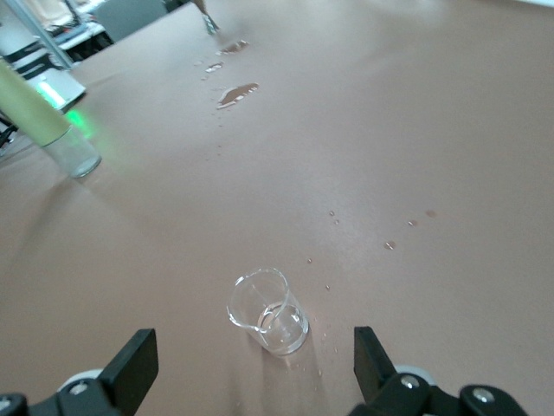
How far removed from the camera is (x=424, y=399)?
0.314 ft

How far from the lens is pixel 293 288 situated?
312mm

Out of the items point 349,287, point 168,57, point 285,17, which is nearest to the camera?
point 349,287

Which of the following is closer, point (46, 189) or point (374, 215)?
point (374, 215)

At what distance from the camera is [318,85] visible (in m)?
0.557

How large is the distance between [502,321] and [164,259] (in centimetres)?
34.3

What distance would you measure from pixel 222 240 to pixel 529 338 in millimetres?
293

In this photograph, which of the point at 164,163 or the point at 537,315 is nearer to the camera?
the point at 537,315

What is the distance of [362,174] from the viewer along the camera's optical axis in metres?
0.377

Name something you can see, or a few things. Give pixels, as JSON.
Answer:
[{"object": "beaker", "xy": [269, 312]}]

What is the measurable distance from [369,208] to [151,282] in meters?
0.258

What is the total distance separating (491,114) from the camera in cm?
36.3

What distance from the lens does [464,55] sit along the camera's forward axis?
0.454m

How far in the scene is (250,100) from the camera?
616mm

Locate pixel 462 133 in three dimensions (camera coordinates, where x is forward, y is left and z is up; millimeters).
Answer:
(361, -199, 83)

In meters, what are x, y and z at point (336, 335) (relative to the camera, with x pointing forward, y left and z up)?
(0.266, -0.045, -0.101)

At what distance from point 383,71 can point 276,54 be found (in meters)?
0.299

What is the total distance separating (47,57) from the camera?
1.029 meters
